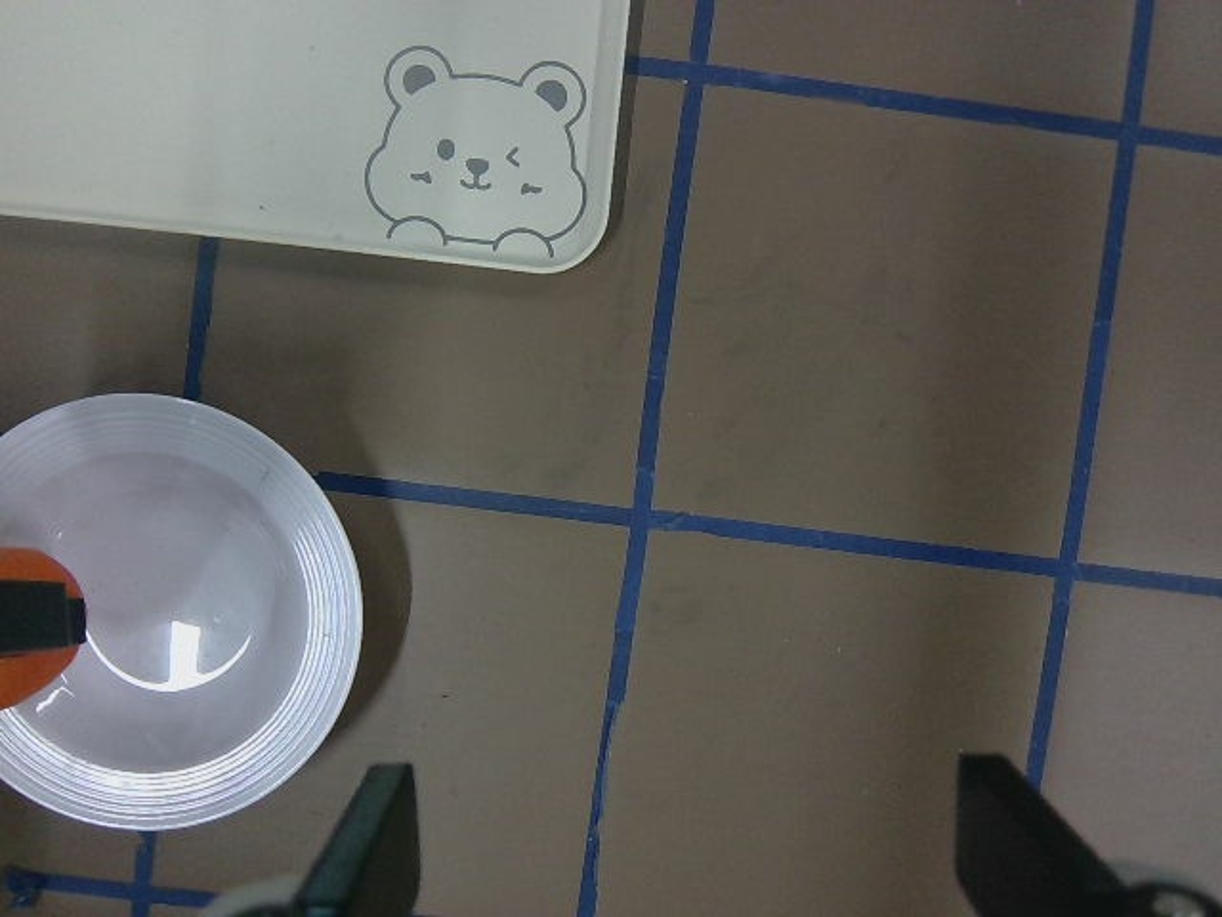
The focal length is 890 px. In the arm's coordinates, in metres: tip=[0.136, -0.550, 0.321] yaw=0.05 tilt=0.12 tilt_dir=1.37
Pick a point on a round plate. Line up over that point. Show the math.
Round plate: pixel (201, 543)
Where the gripper would land: (622, 570)
Offset right in the image: about -0.224 m
Offset up in the image: about 0.021 m
Image right, in the arm's axes = (cos(yaw), sin(yaw)) = (cos(0.05), sin(0.05)) = (0.999, 0.050)
Image up, in the arm's axes = (-sin(yaw), cos(yaw)) = (-0.050, 0.999)
Move = offset right * image right + offset up * image up = -0.224 * (0.999, 0.050) + 0.021 * (-0.050, 0.999) = (-0.225, 0.010) m
Goal = tip + move = (0.136, -0.550) + (-0.225, 0.010) = (-0.089, -0.540) m
Length of the move = sqrt((-0.225)^2 + 0.010^2) = 0.225 m
Lined up before the move (within 0.02 m)? 0.225 >= 0.02, so no
